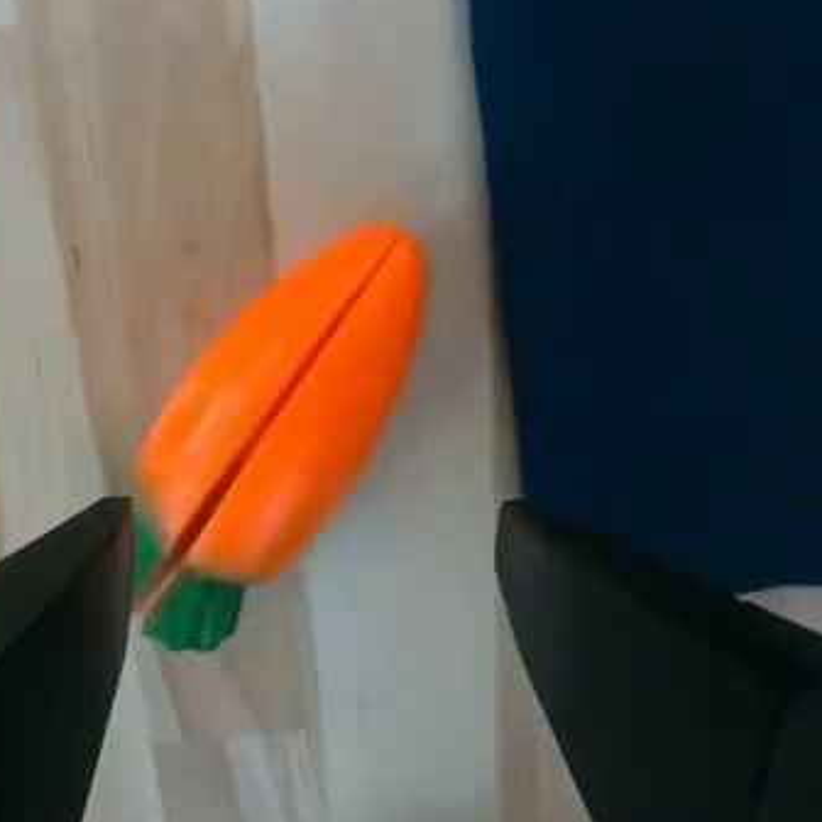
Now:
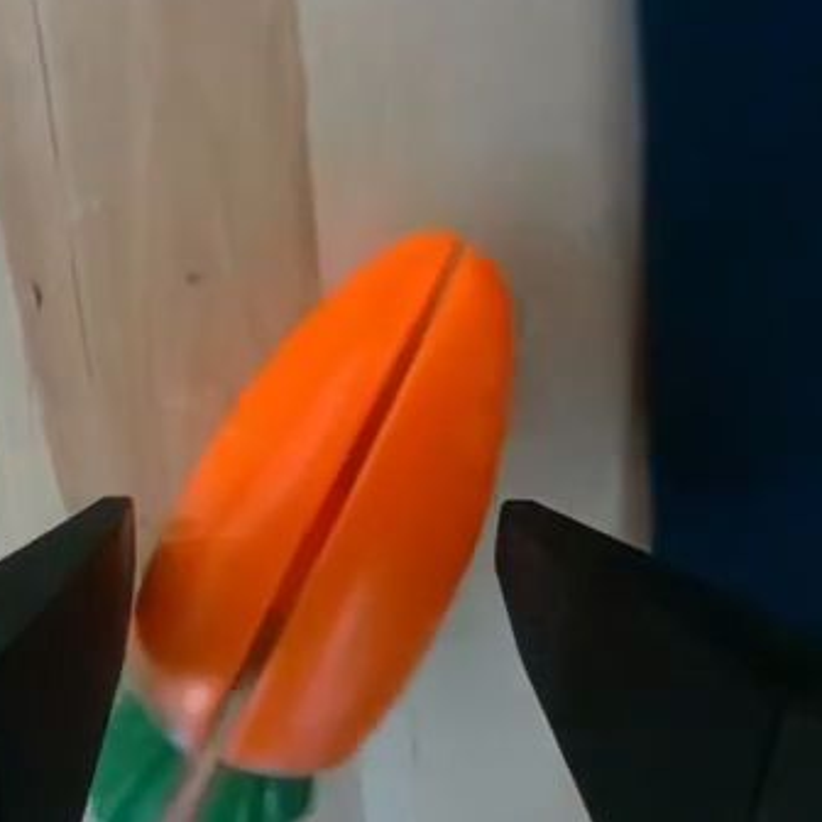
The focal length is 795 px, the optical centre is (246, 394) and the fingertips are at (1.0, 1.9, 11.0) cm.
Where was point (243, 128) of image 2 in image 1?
[220, 140]
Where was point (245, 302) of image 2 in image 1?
[223, 263]
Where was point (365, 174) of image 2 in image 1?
[304, 172]
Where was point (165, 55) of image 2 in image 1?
[167, 89]
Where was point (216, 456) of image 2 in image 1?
[196, 378]
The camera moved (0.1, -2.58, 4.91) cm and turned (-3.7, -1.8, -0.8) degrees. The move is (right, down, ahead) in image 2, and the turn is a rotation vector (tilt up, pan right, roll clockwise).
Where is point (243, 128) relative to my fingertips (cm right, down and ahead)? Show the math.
In image 1: (220, 140)
Lens distortion: small
Without the rotation = (220, 140) rotated by (3.7, 1.8, 0.8) degrees = (249, 82)
Disparity in y = 82 - 128 = -46 px
Pixels from centre = 82 - 394 = -312 px
Depth = (focal length * move down - pixels from centre * move ahead) / disparity = (795 * (-2.58) - (-312) * 4.91) / (-46) = (-2051.1 - (-1531.92)) / (-46) = -519.18 / (-46) = 11.3 cm
Right of the camera = (x - centre x) * depth / focal length = (243 - 246) * 11.3 / 795 = 0.0 cm
Down from the camera = (y - centre y) * depth / focal length = (128 - 394) * 11.3 / 795 = -3.8 cm
From the fingertips = (right, down, depth) - fingertips = (0.0, -3.8, 11.3) - (1.0, 1.9, 11.0) = (-1.0, -5.7, 0.3) cm
Would the fingertips close on that exact spot? no
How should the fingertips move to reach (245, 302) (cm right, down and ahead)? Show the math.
In image 1: (223, 263)
Lens distortion: small
Without the rotation = (223, 263) rotated by (3.7, 1.8, 0.8) degrees = (250, 210)
Disparity in y = 210 - 302 = -92 px
Pixels from centre = 210 - 394 = -184 px
Depth = (focal length * move down - pixels from centre * move ahead) / disparity = (795 * (-2.58) - (-184) * 4.91) / (-92) = (-2051.1 - (-903.44)) / (-92) = -1147.66 / (-92) = 12.5 cm
Right of the camera = (x - centre x) * depth / focal length = (245 - 246) * 12.5 / 795 = 0.0 cm
Down from the camera = (y - centre y) * depth / focal length = (302 - 394) * 12.5 / 795 = -1.4 cm
From the fingertips = (right, down, depth) - fingertips = (0.0, -1.4, 12.5) - (1.0, 1.9, 11.0) = (-1.0, -3.3, 1.5) cm
Would the fingertips close on that exact spot? no
